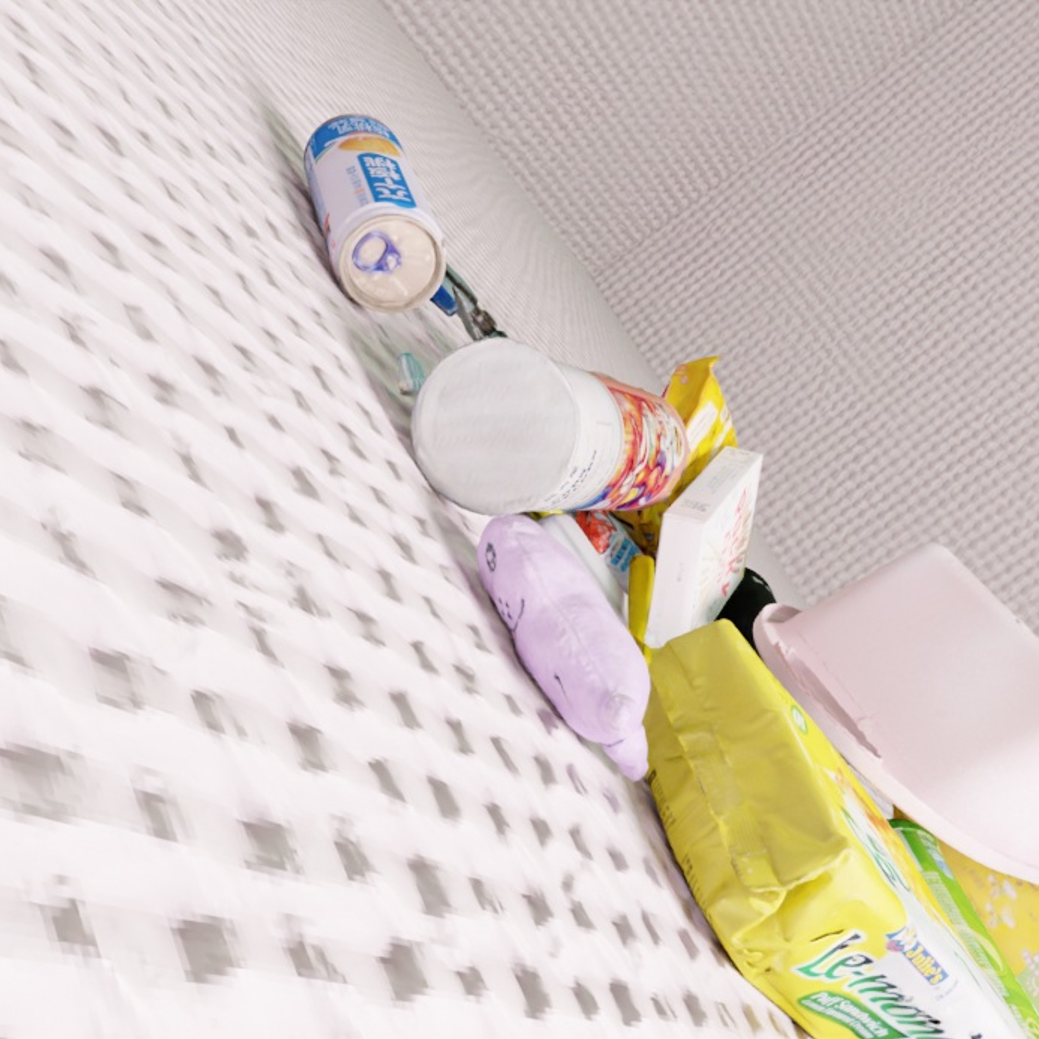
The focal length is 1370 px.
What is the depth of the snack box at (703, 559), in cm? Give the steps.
Opposite edges: (716, 454), (686, 633)
True size across the line of sight ~ 10.6 cm
Apparent size = sqrt((716 - 686)**2 + (633 - 454)**2) = 181 px
Distance from the camera = focal length * true size / apparent size = 1370 * 10.6 / 181 = 80.2 cm
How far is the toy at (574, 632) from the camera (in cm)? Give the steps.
Opposite edges: (484, 528), (648, 767)
True size across the line of sight ~ 10.8 cm
Apparent size = sqrt((648 - 484)**2 + (767 - 528)**2) = 290 px
Distance from the camera = focal length * true size / apparent size = 1370 * 10.8 / 290 = 51.0 cm
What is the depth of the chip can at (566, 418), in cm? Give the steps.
Opposite edges: (415, 396), (670, 493)
True size across the line of sight ~ 12.9 cm
Apparent size = sqrt((670 - 415)**2 + (493 - 396)**2) = 273 px
Distance from the camera = focal length * true size / apparent size = 1370 * 12.9 / 273 = 64.7 cm
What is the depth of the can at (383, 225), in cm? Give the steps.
Opposite edges: (344, 114), (405, 310)
True size across the line of sight ~ 10.2 cm
Apparent size = sqrt((405 - 344)**2 + (310 - 114)**2) = 205 px
Distance from the camera = focal length * true size / apparent size = 1370 * 10.2 / 205 = 68.2 cm
